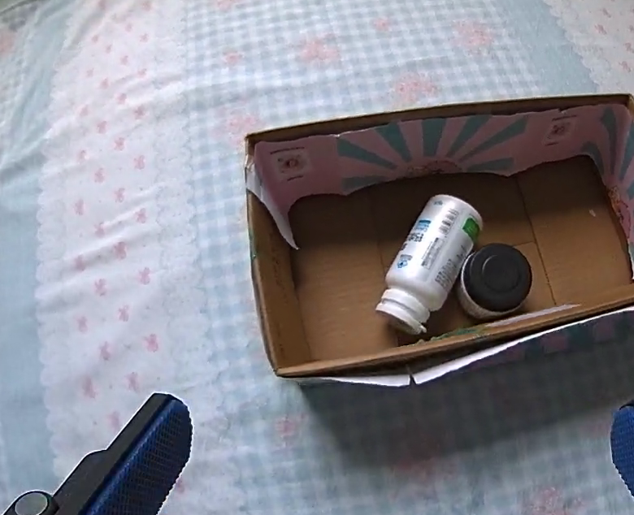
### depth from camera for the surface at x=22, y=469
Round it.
~38 cm.

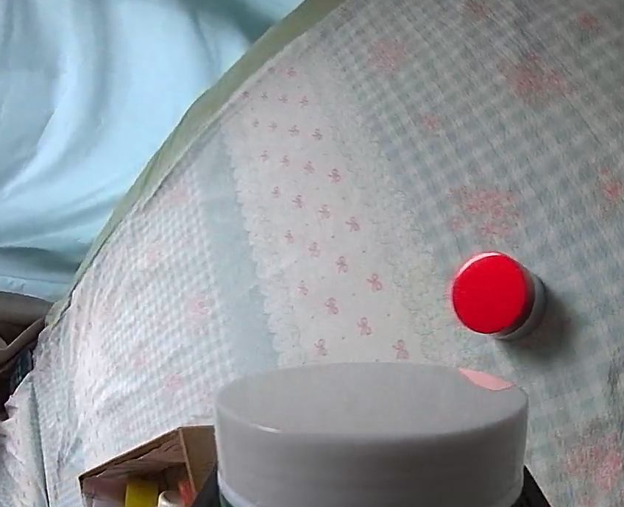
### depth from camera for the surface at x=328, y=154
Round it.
~45 cm.

